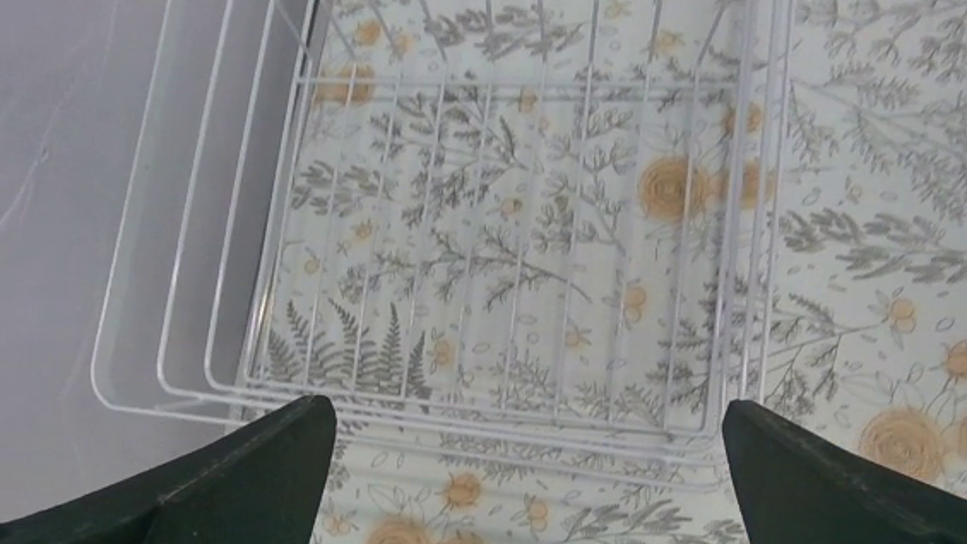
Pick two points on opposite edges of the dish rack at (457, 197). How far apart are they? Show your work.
True span ≈ 36.0 cm
Edges: (139, 145), (776, 206)
Span in pixels = √((776 − 139)² + (206 − 145)²) = 640 px
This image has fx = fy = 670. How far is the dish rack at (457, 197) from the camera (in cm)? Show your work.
Depth = focal length × true span ÷ span in pixels = 670 × 36.0 ÷ 640 = 37.7 cm
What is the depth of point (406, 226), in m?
0.420
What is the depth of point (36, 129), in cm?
31.8
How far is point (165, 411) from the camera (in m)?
0.415
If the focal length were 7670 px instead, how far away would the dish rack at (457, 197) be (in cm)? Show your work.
Depth = focal length × true span ÷ span in pixels = 7670 × 36.0 ÷ 640 = 431.4 cm
